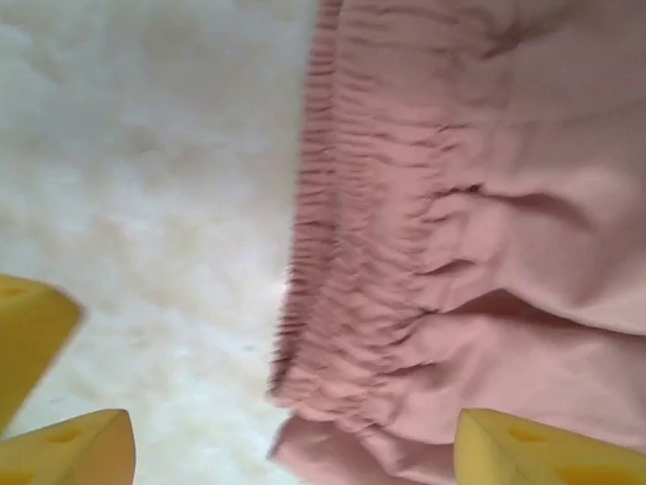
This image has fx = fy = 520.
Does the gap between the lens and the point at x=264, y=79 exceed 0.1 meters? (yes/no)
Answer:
Yes.
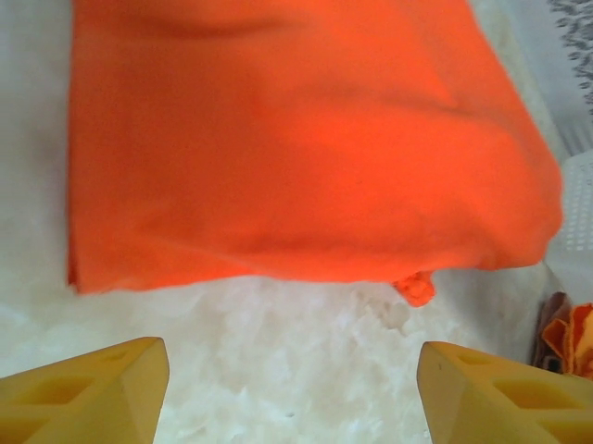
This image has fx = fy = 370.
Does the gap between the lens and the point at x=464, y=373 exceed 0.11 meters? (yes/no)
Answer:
No.
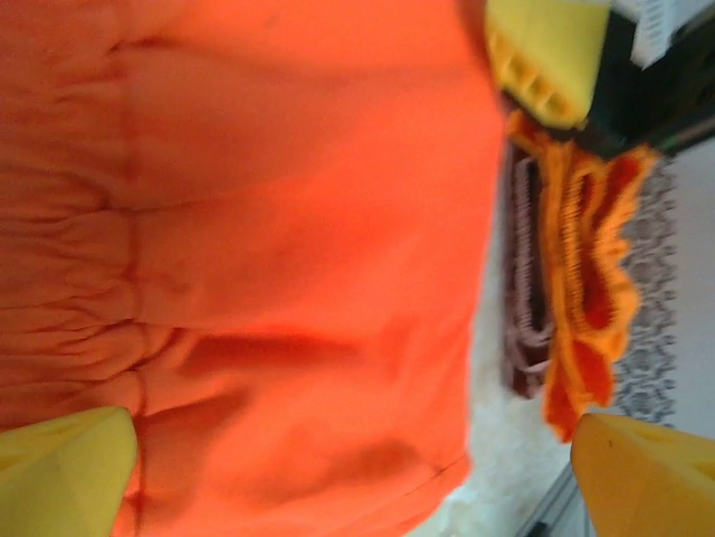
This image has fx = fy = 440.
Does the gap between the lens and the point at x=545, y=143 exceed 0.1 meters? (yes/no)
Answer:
Yes.
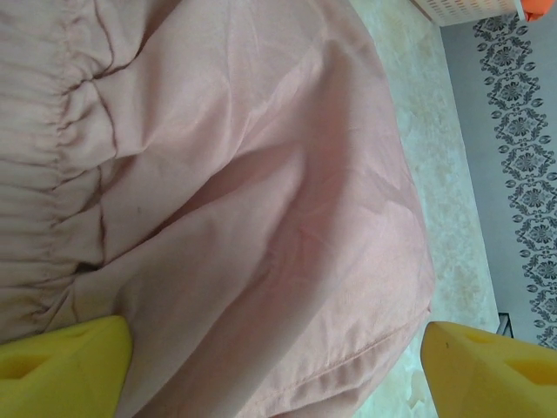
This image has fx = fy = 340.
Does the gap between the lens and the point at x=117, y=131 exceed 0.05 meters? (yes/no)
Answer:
Yes.
